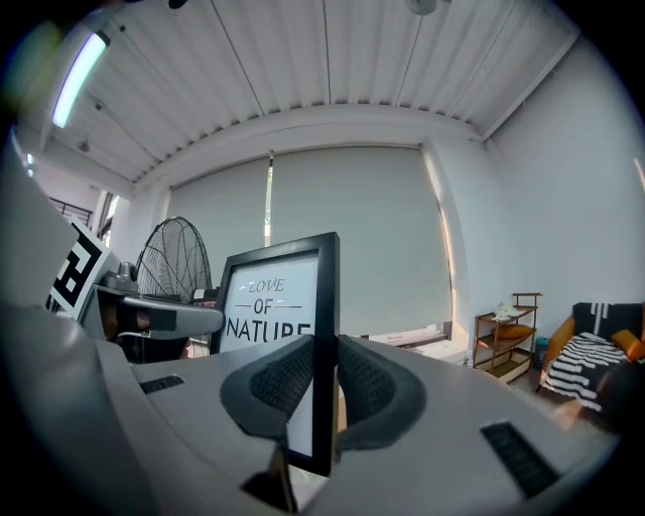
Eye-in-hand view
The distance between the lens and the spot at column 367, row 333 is one hundred thirty-four centimetres.
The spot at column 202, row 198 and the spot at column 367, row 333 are two hundred fifty-seven centimetres apart.
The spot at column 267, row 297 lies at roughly thirteen centimetres from the camera.
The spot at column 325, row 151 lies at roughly one hundred fifty-eight centimetres from the camera.
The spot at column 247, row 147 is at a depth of one hundred fifty-three centimetres.
